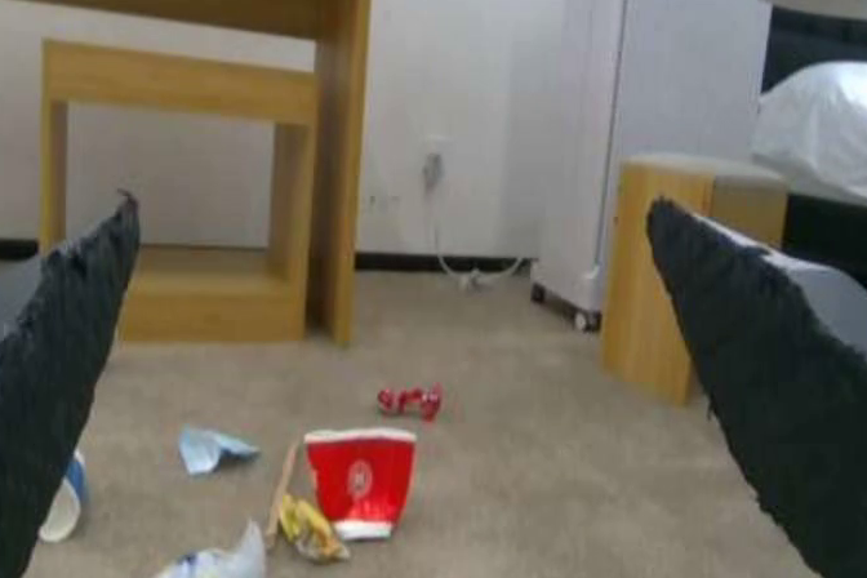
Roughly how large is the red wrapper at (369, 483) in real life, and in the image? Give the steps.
True size ≈ 13.8 cm
Edges: (315, 483), (410, 483)
Apparent size = 410 - 315 = 95 px
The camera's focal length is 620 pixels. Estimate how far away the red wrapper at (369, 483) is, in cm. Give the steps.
Distance from the camera = focal length × true size / apparent size = 620 × 13.8 / 95 = 90.1 cm
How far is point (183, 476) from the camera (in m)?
0.936
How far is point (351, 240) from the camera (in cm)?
146.3
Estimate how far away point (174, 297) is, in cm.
138.7
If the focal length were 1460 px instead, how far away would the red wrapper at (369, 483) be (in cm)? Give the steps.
Distance from the camera = focal length × true size / apparent size = 1460 × 13.8 / 95 = 212.1 cm
